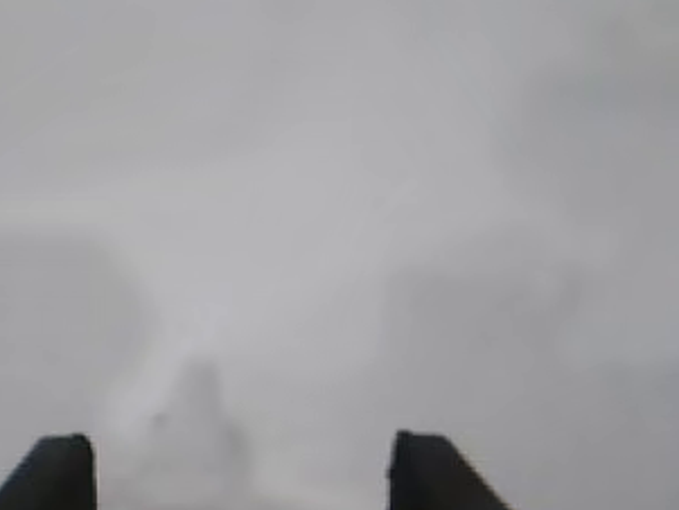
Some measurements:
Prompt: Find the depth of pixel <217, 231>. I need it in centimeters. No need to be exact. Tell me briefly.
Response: Maybe 26 centimetres.

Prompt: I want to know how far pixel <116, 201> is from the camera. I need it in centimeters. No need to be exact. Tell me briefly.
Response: Estimated at 26 centimetres.

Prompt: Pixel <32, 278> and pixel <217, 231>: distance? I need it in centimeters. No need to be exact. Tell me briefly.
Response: Approximately 4 centimetres.

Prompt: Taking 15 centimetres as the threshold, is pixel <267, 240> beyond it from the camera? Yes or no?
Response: Yes.

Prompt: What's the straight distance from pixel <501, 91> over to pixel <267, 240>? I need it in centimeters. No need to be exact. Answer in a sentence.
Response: I'd say 7 centimetres.

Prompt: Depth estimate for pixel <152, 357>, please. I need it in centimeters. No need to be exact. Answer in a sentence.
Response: It's 26 centimetres away.

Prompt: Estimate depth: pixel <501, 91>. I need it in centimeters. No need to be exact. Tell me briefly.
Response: Close to 28 centimetres.

